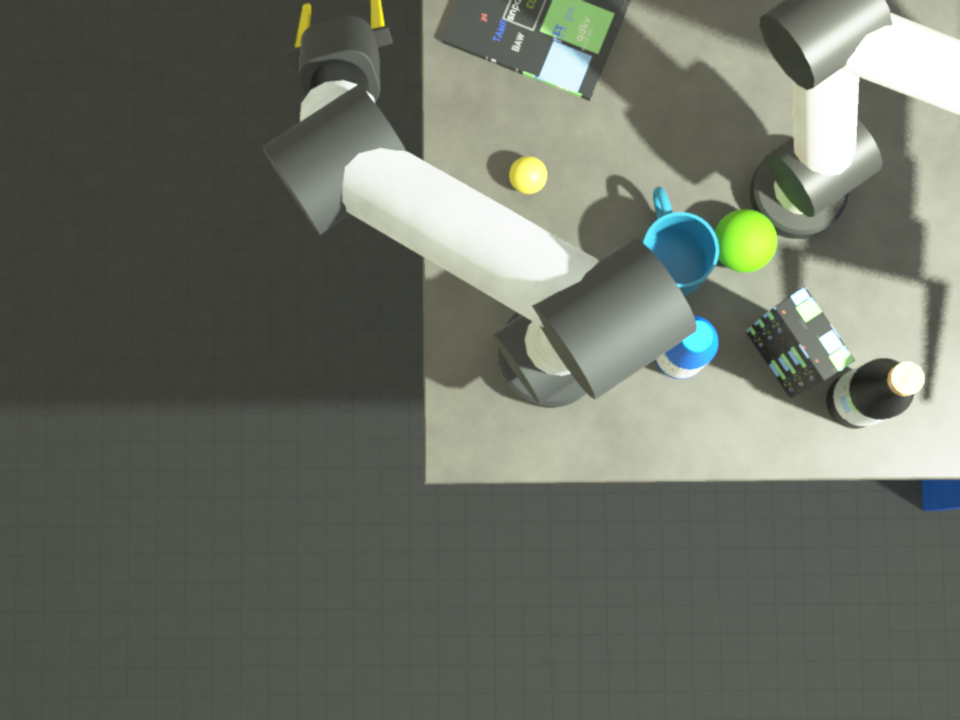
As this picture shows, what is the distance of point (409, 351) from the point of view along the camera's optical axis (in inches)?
110.61

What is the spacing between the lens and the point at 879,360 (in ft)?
5.623

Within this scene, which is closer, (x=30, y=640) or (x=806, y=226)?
(x=806, y=226)

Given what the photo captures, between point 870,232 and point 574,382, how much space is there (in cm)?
36.3

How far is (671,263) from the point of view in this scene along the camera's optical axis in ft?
6.129

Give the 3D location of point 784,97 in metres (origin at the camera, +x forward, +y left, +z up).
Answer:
(1.894, -0.330, 0.285)

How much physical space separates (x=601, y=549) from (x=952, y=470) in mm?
993

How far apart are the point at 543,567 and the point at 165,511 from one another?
0.608 metres

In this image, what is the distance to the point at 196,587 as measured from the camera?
276.5cm

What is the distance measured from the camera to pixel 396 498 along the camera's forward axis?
2.782 metres

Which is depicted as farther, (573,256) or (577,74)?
(577,74)

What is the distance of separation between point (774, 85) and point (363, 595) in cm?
120.9

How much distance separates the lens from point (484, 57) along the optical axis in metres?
1.888

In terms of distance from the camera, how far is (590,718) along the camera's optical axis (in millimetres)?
2744

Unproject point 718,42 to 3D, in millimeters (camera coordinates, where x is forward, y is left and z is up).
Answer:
(1900, -260, 346)

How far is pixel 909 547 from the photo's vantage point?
9.111 feet

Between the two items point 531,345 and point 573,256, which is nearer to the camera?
point 573,256

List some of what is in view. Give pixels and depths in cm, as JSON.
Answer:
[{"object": "ball", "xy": [528, 175], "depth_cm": 184.2}]
